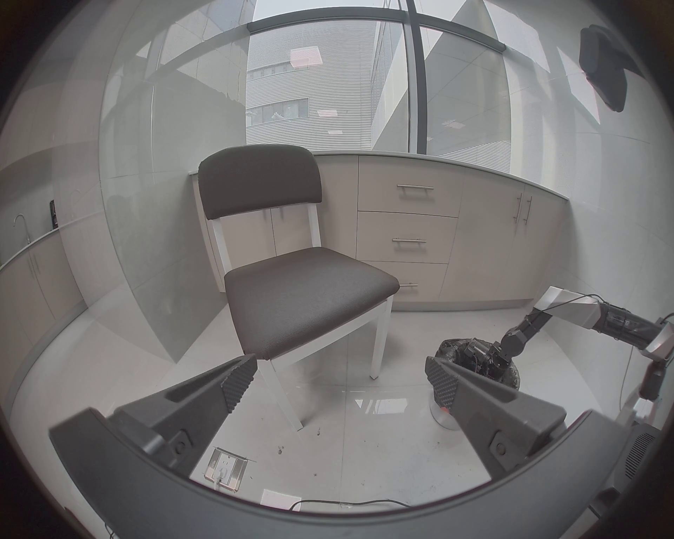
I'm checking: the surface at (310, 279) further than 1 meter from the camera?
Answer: Nope.
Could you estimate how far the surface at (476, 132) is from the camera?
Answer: 0.829 meters.
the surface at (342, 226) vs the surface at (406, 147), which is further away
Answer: The surface at (406, 147).
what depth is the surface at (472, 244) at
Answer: 0.736 meters.
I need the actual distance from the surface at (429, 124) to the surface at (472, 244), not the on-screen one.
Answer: 0.796 meters.
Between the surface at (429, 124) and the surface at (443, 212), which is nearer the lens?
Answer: The surface at (443, 212).
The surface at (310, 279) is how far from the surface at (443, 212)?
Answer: 0.638 meters.
